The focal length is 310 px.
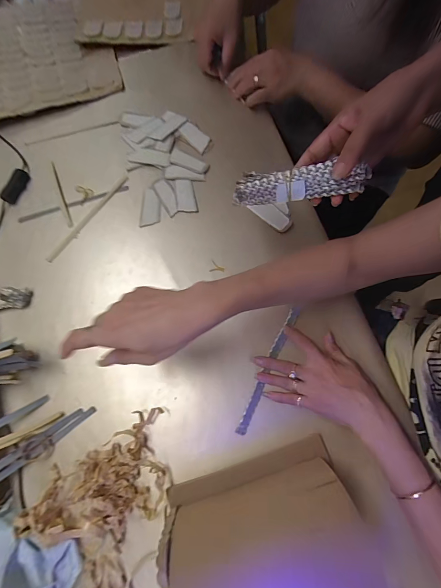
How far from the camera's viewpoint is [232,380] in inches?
16.49

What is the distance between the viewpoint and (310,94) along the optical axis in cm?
52.9

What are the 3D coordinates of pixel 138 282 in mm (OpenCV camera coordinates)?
(-124, -17, 472)

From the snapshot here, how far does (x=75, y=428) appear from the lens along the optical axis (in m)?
0.418

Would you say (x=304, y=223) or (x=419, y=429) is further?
(x=304, y=223)

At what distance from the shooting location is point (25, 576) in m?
0.358

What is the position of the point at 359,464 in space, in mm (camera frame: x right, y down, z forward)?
(176, 216, 373)

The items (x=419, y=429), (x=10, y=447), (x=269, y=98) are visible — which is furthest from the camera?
(x=269, y=98)

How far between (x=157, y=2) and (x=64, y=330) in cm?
68.7

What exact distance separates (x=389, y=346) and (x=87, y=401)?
44.9cm

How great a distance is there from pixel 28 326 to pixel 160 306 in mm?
298

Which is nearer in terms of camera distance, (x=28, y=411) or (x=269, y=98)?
(x=28, y=411)

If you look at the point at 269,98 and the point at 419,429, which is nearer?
the point at 419,429

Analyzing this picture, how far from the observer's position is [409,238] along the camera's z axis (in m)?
0.295

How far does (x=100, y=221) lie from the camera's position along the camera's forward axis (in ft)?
1.678

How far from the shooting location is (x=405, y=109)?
1.010 feet

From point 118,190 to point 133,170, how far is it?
45 millimetres

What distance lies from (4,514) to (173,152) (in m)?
0.582

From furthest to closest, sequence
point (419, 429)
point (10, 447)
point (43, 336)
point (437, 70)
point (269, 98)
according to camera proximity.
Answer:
point (269, 98) > point (43, 336) > point (10, 447) > point (419, 429) > point (437, 70)

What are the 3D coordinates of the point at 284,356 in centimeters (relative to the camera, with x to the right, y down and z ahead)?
(9.1, 8.9, 42.6)

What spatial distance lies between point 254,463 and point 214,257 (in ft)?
0.964

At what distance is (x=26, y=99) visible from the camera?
1.918 ft

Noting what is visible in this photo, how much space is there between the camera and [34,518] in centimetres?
36.7
